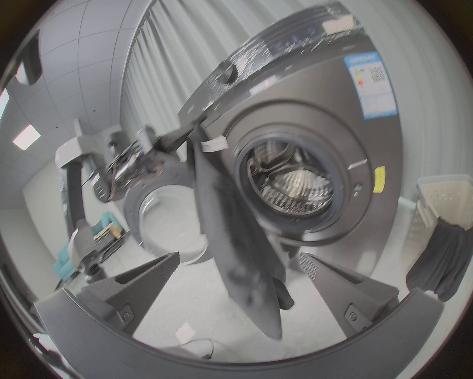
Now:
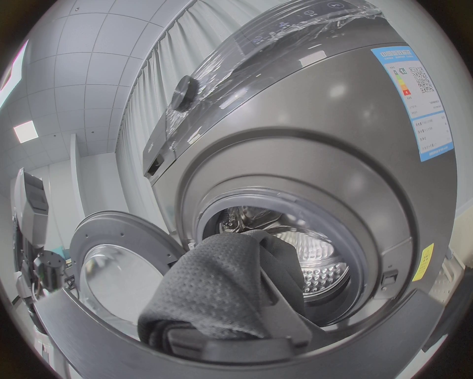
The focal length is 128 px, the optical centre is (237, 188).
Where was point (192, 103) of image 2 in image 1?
[234, 80]
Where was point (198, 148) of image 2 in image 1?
[240, 108]
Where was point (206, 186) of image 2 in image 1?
[244, 132]
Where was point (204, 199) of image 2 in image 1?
[242, 141]
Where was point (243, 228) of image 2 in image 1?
[261, 170]
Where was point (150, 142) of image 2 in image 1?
[188, 104]
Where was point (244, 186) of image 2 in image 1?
[270, 130]
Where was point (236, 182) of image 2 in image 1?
[265, 128]
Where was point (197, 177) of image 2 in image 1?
[237, 127]
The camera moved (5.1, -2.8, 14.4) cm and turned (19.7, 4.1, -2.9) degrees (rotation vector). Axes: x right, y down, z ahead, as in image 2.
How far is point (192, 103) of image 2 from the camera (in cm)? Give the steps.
Same point in image 1: (234, 80)
Lens distortion: too large to triangulate
Depth by eye ≈ 15.9 cm
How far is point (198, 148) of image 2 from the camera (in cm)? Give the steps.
Same point in image 1: (240, 108)
Lens distortion: too large to triangulate
Depth by eye ≈ 18.4 cm
